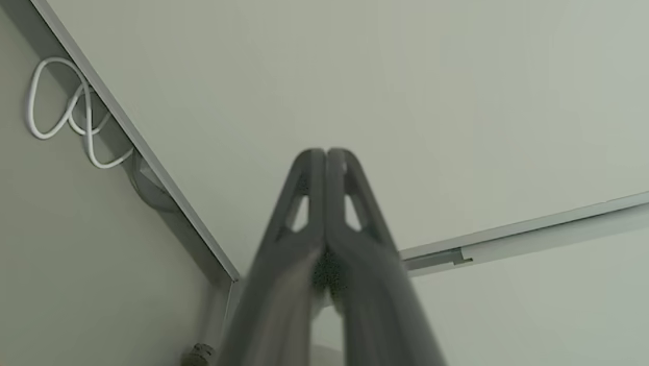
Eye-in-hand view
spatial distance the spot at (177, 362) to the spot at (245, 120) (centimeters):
43.0
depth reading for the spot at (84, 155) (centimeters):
80.2
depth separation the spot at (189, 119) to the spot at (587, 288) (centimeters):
17.7
